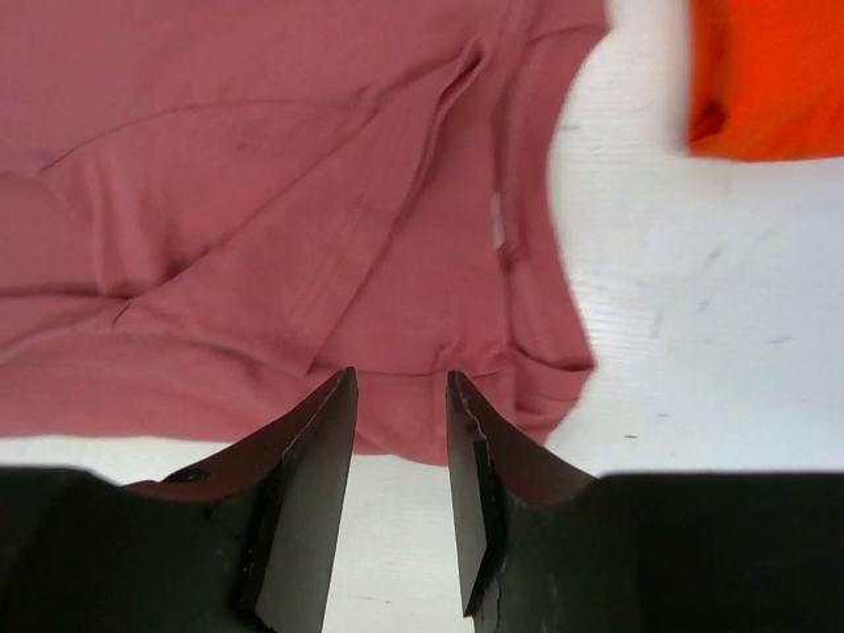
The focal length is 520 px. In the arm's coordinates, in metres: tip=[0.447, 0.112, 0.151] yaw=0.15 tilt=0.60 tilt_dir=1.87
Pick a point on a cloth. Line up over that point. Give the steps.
Cloth: pixel (251, 190)
Where the gripper would land: (434, 285)
Error right in the image: about -0.093 m
Error up in the image: about 0.047 m
Image right, in the arm's axes = (cos(yaw), sin(yaw)) = (cos(0.15), sin(0.15)) = (0.989, 0.149)
Image up, in the arm's axes = (-sin(yaw), cos(yaw)) = (-0.149, 0.989)
Move = error right * image right + error up * image up = -0.093 * (0.989, 0.149) + 0.047 * (-0.149, 0.989) = (-0.099, 0.033) m
Target = tip + move = (0.447, 0.112) + (-0.099, 0.033) = (0.348, 0.145) m
Distance to move = sqrt((-0.099)^2 + 0.033^2) = 0.104 m
Already lined up (within 0.02 m)? 0.104 >= 0.02, so no
